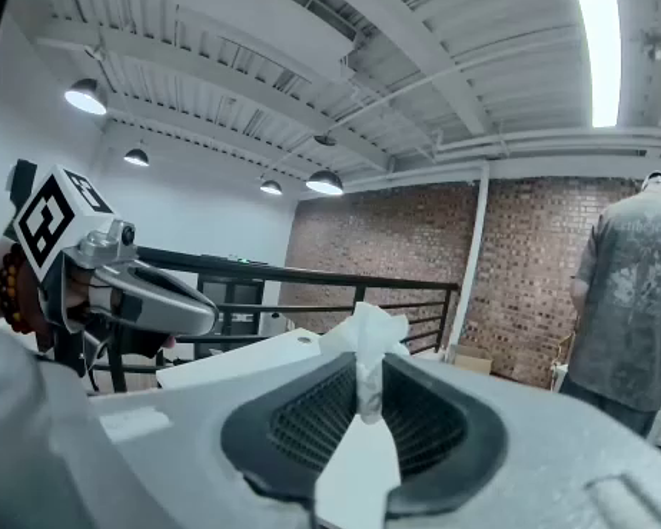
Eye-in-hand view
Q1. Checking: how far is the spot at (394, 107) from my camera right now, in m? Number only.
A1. 1.936

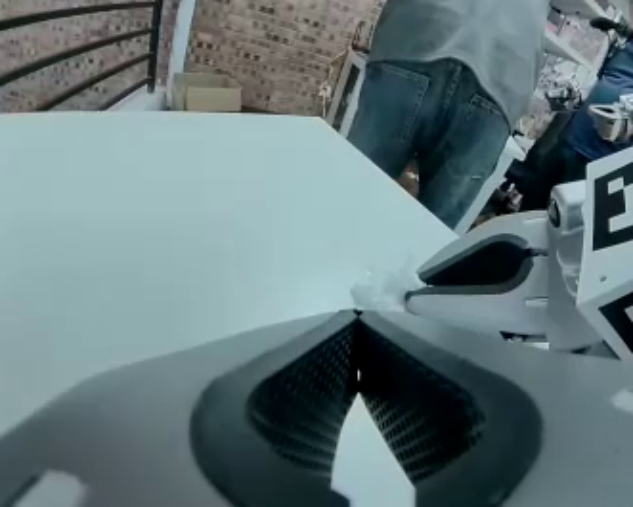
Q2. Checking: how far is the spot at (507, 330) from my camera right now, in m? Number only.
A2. 0.147

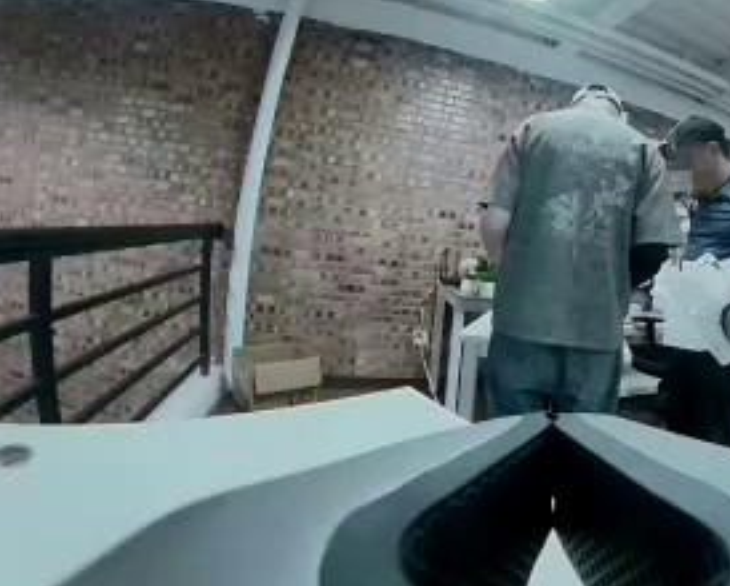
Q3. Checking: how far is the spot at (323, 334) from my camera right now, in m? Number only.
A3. 2.839

